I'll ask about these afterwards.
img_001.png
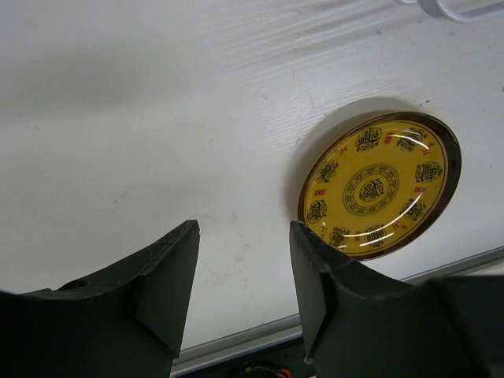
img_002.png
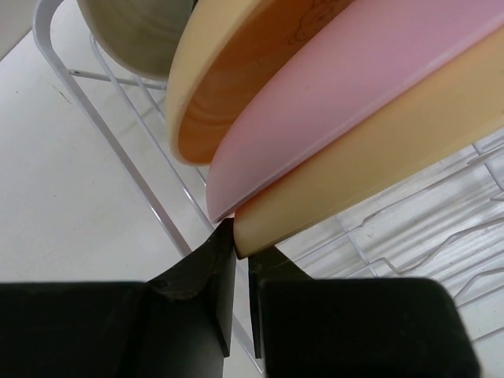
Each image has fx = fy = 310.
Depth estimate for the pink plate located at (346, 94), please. around 7 centimeters
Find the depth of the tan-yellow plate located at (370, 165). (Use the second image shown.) around 7 centimeters
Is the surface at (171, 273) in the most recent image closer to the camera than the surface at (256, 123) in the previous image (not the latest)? yes
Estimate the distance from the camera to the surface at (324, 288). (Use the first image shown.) around 7 centimeters
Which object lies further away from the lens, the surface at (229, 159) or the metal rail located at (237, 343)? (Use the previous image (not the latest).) the metal rail located at (237, 343)
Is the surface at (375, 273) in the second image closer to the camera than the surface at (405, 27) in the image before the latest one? no
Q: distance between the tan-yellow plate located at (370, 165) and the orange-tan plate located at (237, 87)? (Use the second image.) around 10 centimeters
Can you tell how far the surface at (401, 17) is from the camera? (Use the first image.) around 21 centimeters
